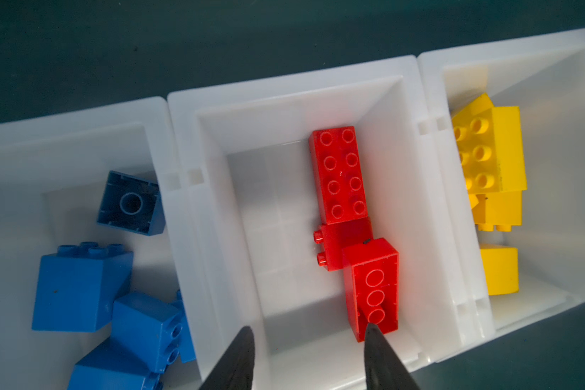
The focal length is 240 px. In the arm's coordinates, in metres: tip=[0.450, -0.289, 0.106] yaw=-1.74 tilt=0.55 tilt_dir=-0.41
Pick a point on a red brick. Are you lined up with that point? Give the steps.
Red brick: at (373, 288)
Spot straight below the gripper: (289, 270)
Offset right in the image ≈ 0.050 m
Offset up in the image ≈ -0.003 m
Image right, in the arm's axes = (cos(yaw), sin(yaw)) = (cos(-1.74), sin(-1.74)) = (-0.168, -0.986)
Image up, in the arm's axes = (-sin(yaw), cos(yaw)) = (0.986, -0.168)
Move = offset right * image right + offset up * image up = 0.050 * (-0.168, -0.986) + (-0.003) * (0.986, -0.168) = (-0.011, -0.049) m
New position = tip + move = (0.450, -0.289) + (-0.011, -0.049) = (0.439, -0.338) m
Distance to move = sqrt((-0.011)^2 + (-0.049)^2) = 0.050 m
Lined up (within 0.02 m)? 0.050 >= 0.02, so no
